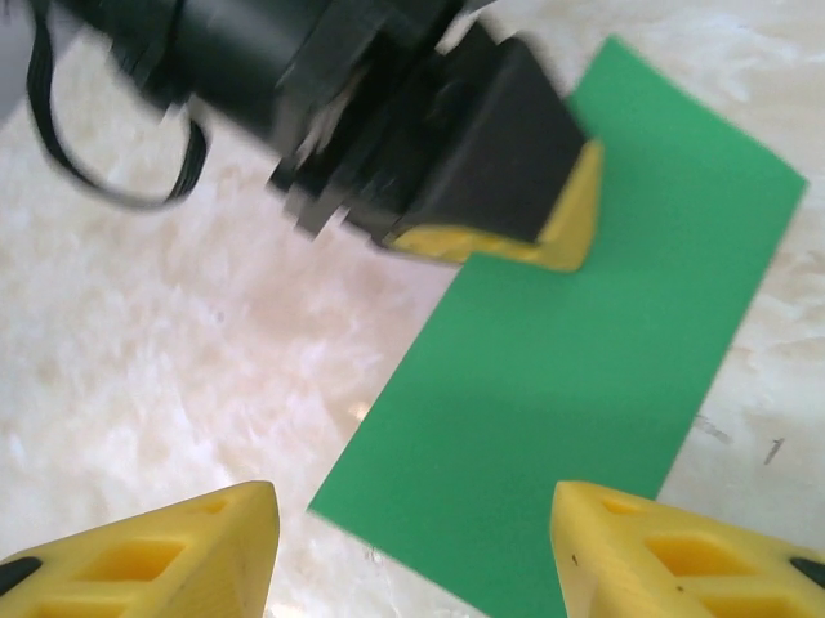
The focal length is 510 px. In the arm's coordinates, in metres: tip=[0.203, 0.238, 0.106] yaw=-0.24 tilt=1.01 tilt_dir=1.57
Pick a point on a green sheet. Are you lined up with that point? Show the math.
Green sheet: pixel (436, 456)
Where the gripper would land if it went straight down: (514, 547)
Error right in the image ≈ -0.013 m
Error up in the image ≈ 0.022 m
Image right, in the arm's axes = (cos(yaw), sin(yaw)) = (cos(-0.24), sin(-0.24)) = (0.971, -0.238)
Image up, in the arm's axes = (-sin(yaw), cos(yaw)) = (0.238, 0.971)
Move = error right × image right + error up × image up = -0.013 × (0.971, -0.238) + 0.022 × (0.238, 0.971) = (-0.007, 0.024) m
Target = tip + move = (0.203, 0.238) + (-0.007, 0.024) = (0.196, 0.262) m
Distance to move = √((-0.007)² + 0.024²) = 0.025 m
Lined up (within 0.02 m)? 0.025 ≥ 0.02, so no
